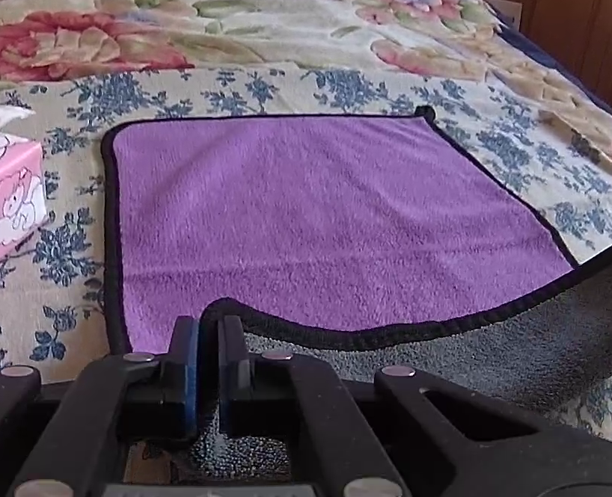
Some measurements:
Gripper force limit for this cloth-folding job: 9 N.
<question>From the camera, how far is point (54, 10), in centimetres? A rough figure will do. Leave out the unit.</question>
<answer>67</answer>
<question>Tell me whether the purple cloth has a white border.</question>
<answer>No, its border is black.</answer>
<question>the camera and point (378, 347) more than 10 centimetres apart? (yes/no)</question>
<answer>yes</answer>
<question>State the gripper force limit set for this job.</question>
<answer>9 N</answer>
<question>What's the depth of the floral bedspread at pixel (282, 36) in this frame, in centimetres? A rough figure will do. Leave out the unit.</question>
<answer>71</answer>
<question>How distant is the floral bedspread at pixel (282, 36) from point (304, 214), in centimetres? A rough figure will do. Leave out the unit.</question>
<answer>46</answer>
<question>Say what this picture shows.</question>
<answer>A black gripper holds the edge of a purple and grey cloth with black trim, over a surface covered in floral fabric.</answer>
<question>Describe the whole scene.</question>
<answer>A purple cloth with a black border lies on cream fabric with a blue floral pattern, and its near edge is lifted by a black gripper, showing a grey underside. A pink box with a cartoon design sits at the left edge. Behind the cloth is more fabric with large pink and red flowers.</answer>
